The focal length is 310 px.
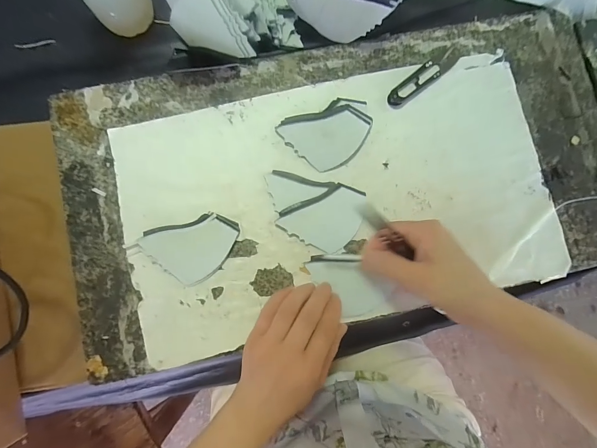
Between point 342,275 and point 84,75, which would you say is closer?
point 342,275

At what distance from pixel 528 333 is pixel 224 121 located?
0.340 metres

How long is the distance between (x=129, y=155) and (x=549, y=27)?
505mm

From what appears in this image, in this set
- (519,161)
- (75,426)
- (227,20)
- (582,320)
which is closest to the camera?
(227,20)

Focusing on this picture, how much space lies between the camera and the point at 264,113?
0.343m

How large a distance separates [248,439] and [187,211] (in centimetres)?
21.9

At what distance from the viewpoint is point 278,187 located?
33.1 cm

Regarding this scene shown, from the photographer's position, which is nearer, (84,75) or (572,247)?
(572,247)

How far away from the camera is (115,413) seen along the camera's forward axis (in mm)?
534

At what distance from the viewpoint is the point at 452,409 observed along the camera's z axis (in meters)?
0.416

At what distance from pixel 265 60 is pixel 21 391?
0.427m

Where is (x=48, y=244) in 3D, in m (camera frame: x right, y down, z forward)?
(-0.273, 0.023, 0.343)

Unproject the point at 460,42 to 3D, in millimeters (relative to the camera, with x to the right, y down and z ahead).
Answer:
(188, -211, 365)

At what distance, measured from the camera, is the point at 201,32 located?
13.28 inches

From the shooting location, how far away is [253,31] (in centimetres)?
32.7

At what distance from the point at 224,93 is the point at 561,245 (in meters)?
0.404

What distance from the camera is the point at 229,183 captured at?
1.081 ft

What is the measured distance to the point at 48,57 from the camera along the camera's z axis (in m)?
0.376

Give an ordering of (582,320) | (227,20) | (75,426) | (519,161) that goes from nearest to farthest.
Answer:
(227,20) → (519,161) → (75,426) → (582,320)

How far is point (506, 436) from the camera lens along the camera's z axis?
3.416 feet

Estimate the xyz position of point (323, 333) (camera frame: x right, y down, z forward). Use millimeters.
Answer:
(23, 99, 284)

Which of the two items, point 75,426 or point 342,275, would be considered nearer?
point 342,275

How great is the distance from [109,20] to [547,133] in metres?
0.512
